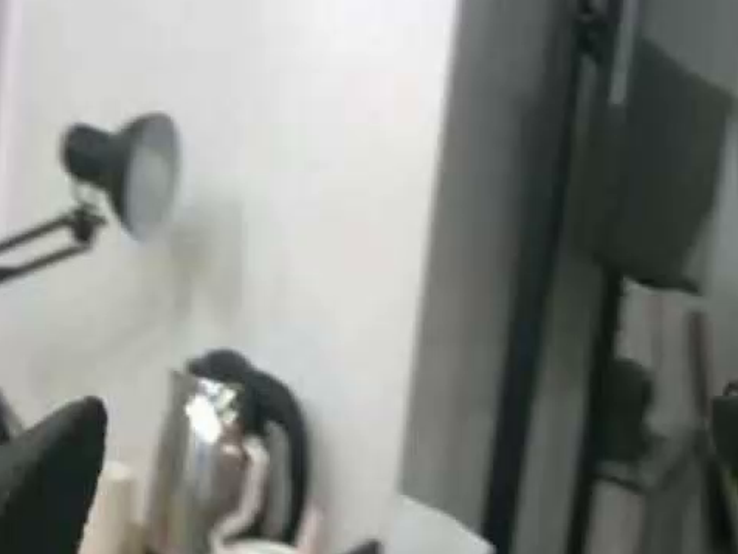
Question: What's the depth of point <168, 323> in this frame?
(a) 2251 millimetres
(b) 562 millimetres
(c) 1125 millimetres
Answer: c

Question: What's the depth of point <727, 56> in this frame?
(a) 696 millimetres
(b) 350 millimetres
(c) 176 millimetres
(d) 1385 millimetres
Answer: d

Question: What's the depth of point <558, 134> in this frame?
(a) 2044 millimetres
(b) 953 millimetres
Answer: b

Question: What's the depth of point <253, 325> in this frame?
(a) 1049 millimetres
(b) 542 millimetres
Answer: a

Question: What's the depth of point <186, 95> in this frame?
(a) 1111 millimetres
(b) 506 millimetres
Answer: a

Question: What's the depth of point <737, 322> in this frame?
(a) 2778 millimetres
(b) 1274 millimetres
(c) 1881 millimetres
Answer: a

